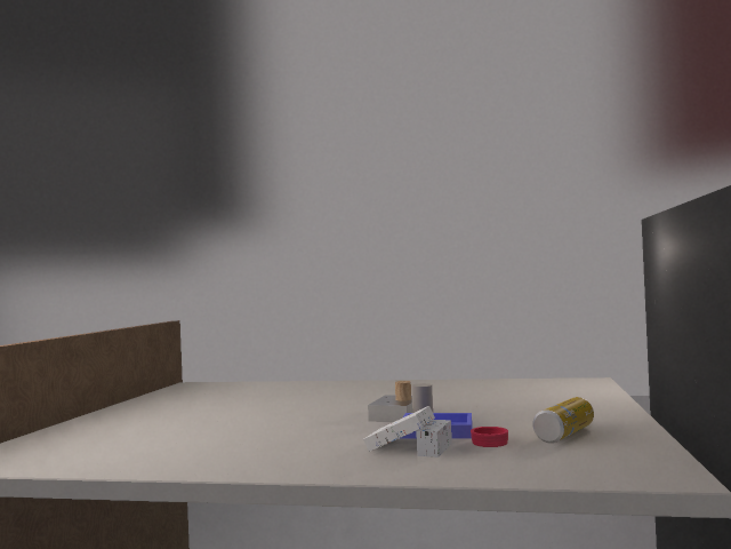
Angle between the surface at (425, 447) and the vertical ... 0°
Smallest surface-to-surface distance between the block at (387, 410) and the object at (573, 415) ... 26.1 cm
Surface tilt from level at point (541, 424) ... 90°
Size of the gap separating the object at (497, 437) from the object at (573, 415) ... 4.1 cm
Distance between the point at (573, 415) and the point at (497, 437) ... 13.8 cm
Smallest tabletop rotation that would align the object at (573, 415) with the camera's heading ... 40°
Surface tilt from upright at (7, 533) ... 0°
